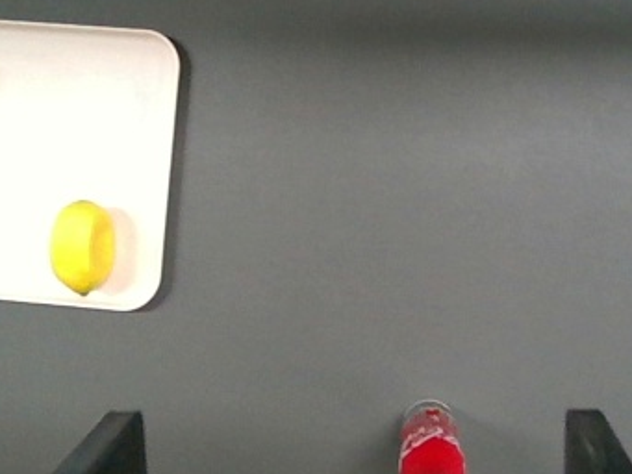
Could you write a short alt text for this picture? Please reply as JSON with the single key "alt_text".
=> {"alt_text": "A lemon on a pale tray at the left of a grey surface, with a red drink container at the bottom between two dark gripper fingers."}
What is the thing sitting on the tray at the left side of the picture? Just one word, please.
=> Lemon
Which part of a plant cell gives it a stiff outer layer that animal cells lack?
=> The cell wall gives a plant cell its stiff outer layer.
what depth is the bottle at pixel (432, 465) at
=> 52.2 cm
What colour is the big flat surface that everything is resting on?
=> The surface is grey.
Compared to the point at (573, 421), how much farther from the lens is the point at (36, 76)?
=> 56.9 cm
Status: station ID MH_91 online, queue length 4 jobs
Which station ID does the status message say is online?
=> The station ID is MH_91.
